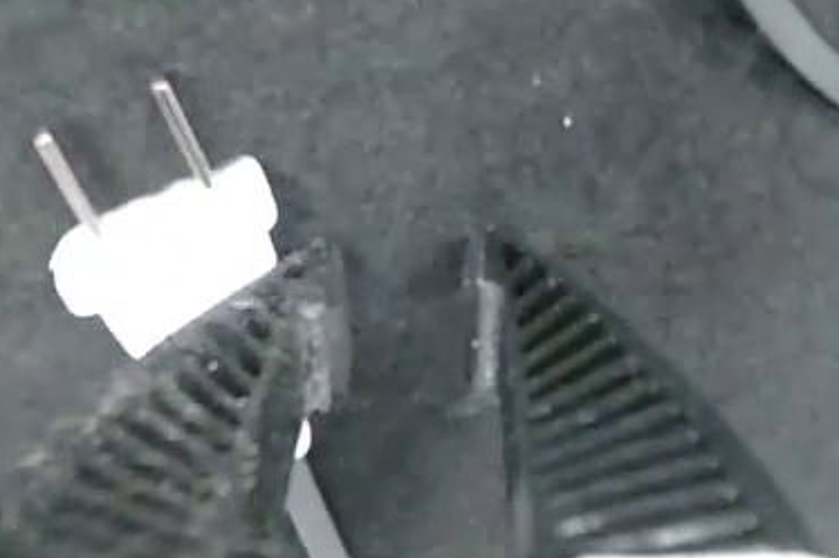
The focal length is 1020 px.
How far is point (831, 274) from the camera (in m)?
0.139
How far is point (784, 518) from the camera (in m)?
0.082
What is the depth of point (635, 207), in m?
0.127
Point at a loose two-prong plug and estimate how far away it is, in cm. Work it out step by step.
Pixel: (158, 249)
Edges: (48, 263), (261, 167)
Size in the image = √((261 - 48)² + (263 - 167)²) = 234 px
Real size ≈ 2.6 cm
Depth = focal length × real size / size in the image = 1020 × 2.6 / 234 = 11.3 cm
